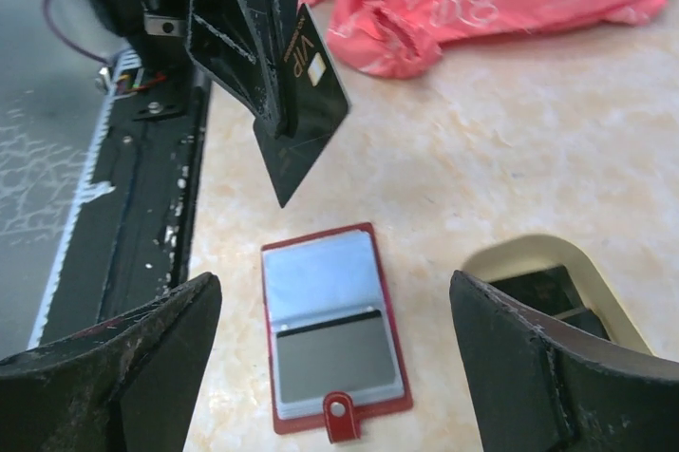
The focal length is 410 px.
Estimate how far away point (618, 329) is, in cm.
27.6
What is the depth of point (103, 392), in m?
0.075
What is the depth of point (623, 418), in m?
0.059
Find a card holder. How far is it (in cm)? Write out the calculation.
Position in the image: (338, 376)
Opposite edges: (269, 350), (394, 323)
Size in pixels = sqrt((394 - 269)**2 + (350 - 323)**2) = 128 px
Actual size ~ 10.1 cm
Distance from the camera = focal length * actual size / size in pixels = 410 * 10.1 / 128 = 32.4 cm
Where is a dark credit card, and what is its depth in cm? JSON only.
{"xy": [316, 98], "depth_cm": 17.3}
